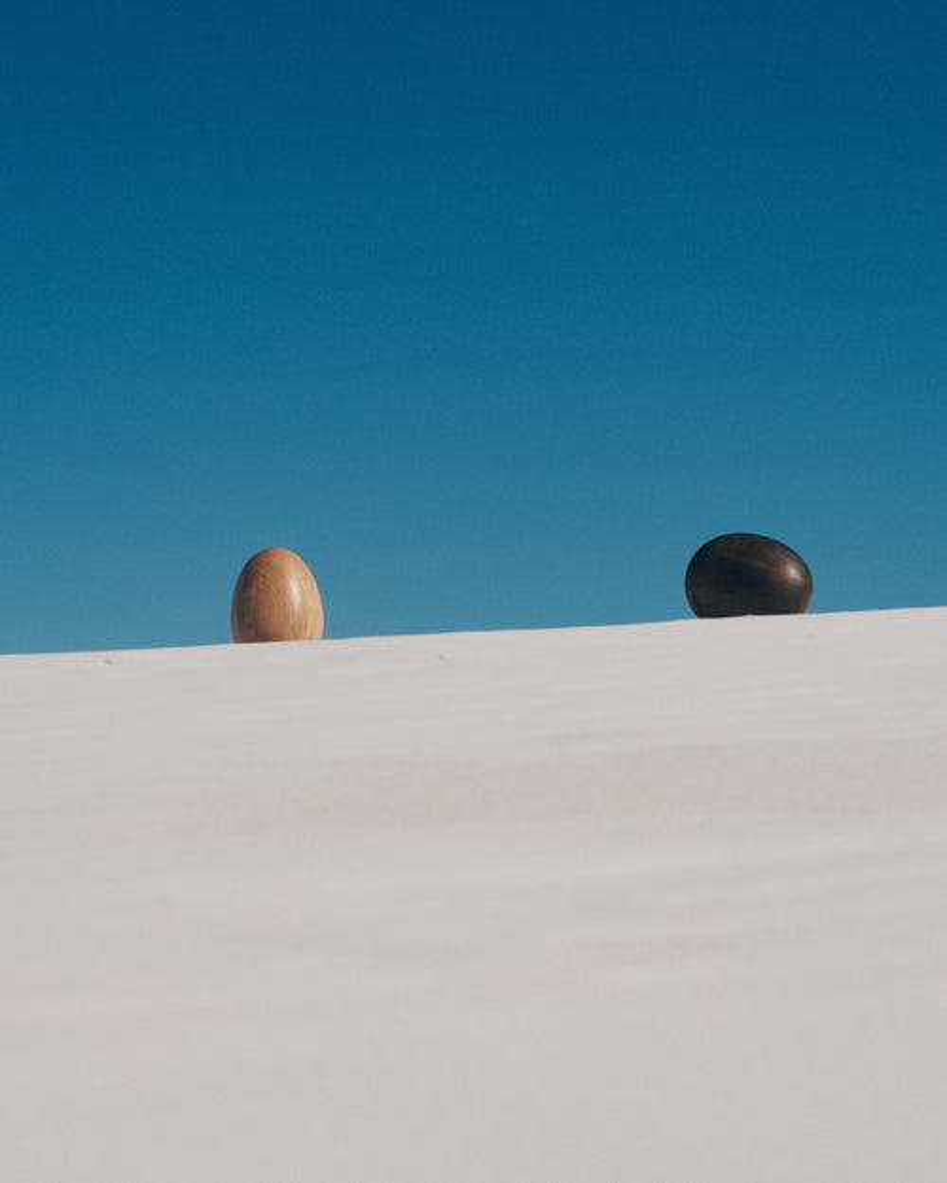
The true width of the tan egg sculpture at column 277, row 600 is 0.051 metres.
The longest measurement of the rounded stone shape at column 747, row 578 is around 0.071 metres.
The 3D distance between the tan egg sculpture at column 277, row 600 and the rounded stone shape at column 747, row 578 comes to 0.262 metres.
